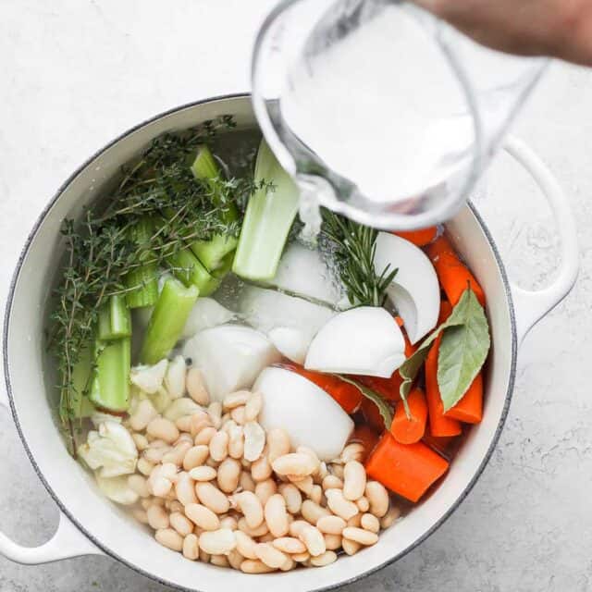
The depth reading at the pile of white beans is 66.0cm.
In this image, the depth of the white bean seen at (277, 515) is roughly 64.1cm.
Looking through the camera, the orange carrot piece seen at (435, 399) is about 65.0cm away.
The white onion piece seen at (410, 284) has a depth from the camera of 65.5cm.
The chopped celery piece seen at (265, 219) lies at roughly 67.1cm from the camera.
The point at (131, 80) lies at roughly 68.1cm from the camera.
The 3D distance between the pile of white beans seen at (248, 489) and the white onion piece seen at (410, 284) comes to 12.8cm.
